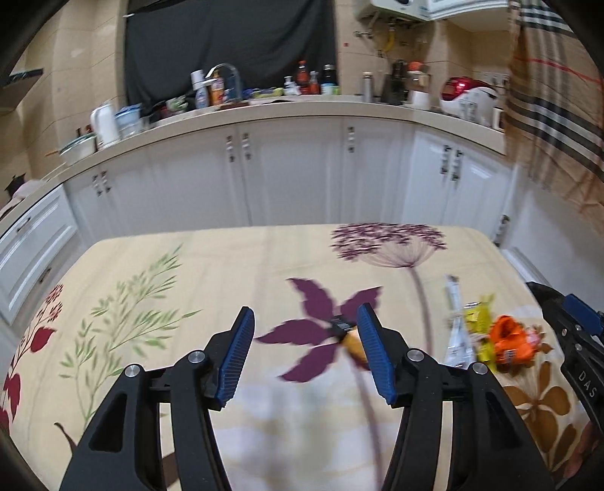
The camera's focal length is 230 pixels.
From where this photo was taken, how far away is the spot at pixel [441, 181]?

Approximately 78.1 centimeters.

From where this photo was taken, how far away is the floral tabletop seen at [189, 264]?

Approximately 27.8 centimeters.

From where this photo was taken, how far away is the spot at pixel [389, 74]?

Approximately 98.8 centimeters.

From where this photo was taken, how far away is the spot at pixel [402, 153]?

Approximately 95.6 centimeters.

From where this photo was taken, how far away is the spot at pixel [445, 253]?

Approximately 27.3 centimeters.

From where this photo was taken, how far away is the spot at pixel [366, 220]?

Approximately 117.7 centimeters.

